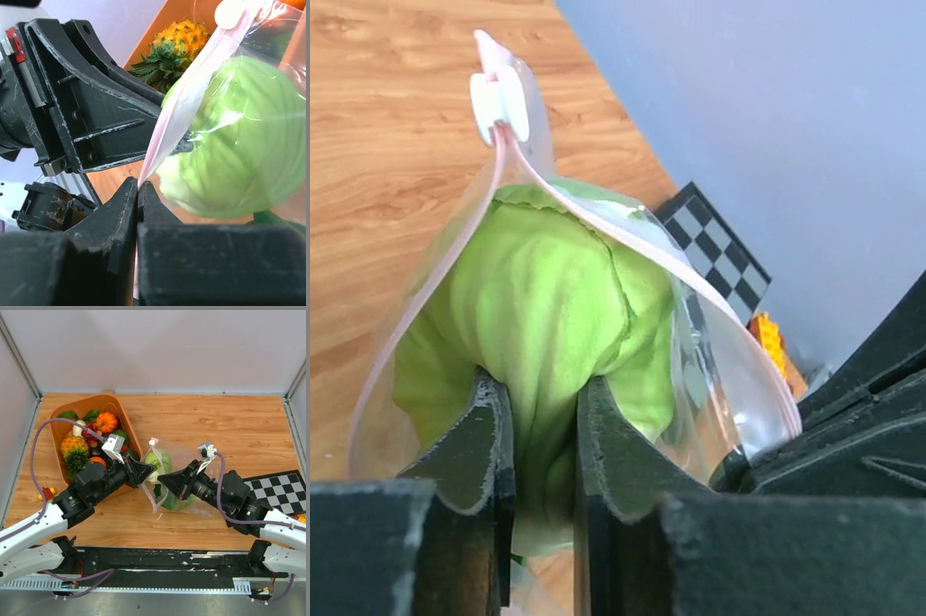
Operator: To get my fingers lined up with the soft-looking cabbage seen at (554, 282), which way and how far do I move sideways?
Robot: Right: 0.1 centimeters
